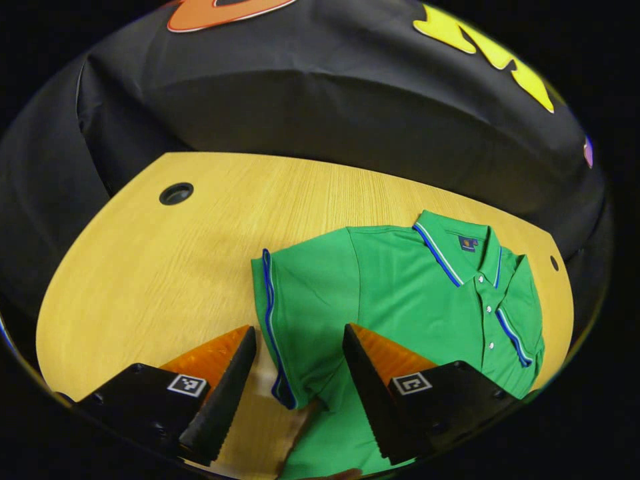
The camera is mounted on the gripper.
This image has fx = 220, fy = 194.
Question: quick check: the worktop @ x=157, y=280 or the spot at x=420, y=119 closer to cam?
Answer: worktop @ x=157, y=280

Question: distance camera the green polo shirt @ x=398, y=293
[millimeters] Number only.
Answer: 182

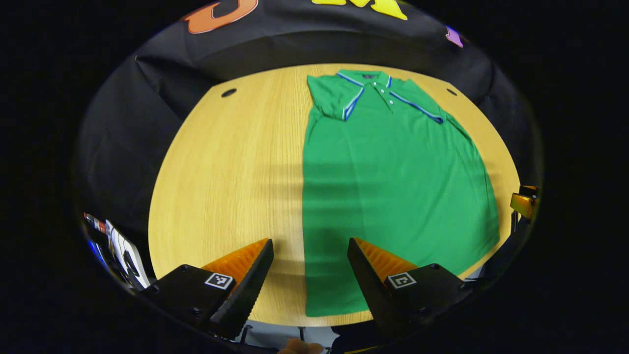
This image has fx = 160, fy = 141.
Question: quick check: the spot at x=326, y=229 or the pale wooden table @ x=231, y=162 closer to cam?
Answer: spot at x=326, y=229

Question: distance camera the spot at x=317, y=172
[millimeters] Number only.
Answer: 219

